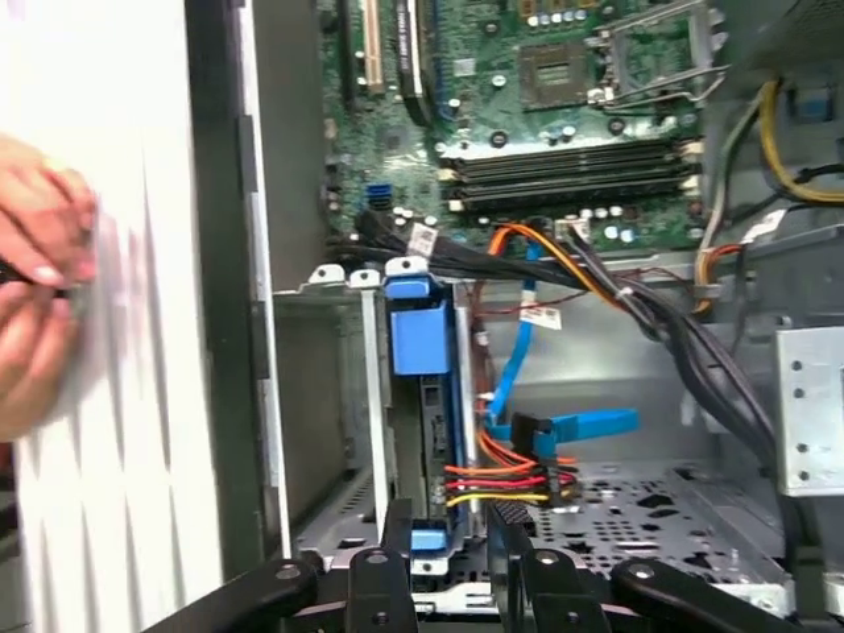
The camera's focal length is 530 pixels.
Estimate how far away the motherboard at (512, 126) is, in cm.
34.9
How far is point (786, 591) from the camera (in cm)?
18.5
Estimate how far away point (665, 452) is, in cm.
34.8
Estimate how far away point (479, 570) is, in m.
0.234
